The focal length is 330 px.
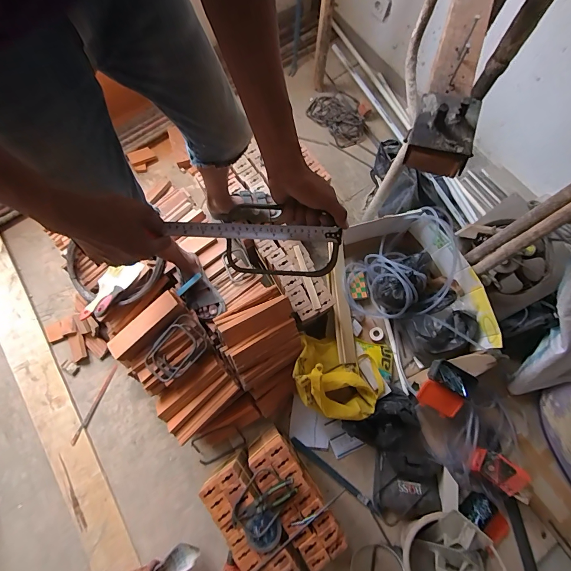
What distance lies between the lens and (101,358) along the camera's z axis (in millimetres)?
1280

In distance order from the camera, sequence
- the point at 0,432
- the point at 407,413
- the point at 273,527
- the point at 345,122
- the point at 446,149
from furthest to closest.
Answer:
the point at 345,122, the point at 0,432, the point at 407,413, the point at 273,527, the point at 446,149

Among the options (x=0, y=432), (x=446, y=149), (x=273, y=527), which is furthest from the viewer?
(x=0, y=432)

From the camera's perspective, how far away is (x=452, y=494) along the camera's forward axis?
1072mm

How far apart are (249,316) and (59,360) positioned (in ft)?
2.665

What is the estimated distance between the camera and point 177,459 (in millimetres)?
1187

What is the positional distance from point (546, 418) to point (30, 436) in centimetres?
183.4

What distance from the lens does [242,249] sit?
4.062 feet

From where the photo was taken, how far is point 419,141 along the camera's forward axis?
0.448 metres

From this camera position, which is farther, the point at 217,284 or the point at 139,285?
the point at 217,284

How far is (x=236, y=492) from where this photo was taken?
0.965 metres

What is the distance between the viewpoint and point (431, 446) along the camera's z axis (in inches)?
47.26

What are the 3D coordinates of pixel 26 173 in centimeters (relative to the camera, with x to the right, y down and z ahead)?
(-25.5, -11.0, 32.7)

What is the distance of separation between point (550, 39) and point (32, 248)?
2022 mm

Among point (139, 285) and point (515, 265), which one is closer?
point (139, 285)

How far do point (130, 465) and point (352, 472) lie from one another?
78.8 centimetres

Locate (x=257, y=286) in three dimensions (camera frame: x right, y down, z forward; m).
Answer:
(-0.099, 0.005, 1.177)

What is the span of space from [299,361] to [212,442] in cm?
44.2

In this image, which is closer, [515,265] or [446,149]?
[446,149]

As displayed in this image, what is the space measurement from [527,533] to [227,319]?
1247mm

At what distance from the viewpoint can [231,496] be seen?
3.148 ft

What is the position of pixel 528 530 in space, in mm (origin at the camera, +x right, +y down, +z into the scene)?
(824, 830, 1124)

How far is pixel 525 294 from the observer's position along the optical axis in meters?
1.221
